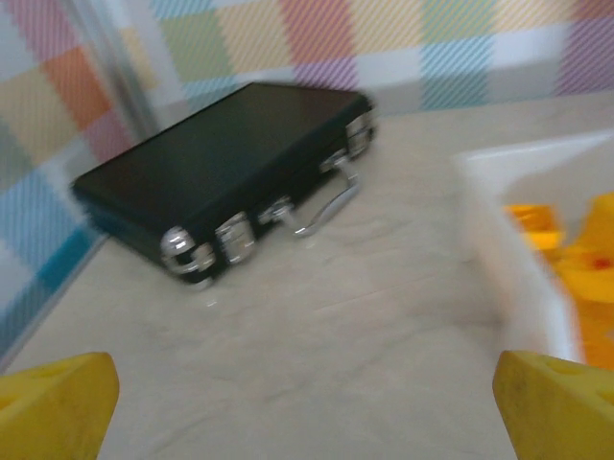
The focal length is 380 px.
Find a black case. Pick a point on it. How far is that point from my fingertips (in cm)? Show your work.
Where the fingertips would meet: pixel (304, 373), depth ≈ 9.3 cm
Black case: pixel (221, 182), depth ≈ 33.2 cm
Forward = object depth − fingertip depth = 33.2 − 9.3 = 23.9 cm
Right of the fingertips ≈ -7.2 cm
Down from the fingertips ≈ -7.8 cm
Straight-line distance = √(forward² + right² + down²) = √(23.9² + (-7.2)² + (-7.8)²) = 26.2 cm
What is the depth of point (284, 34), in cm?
50.3
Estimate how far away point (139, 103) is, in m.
0.581
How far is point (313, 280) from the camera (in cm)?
31.4
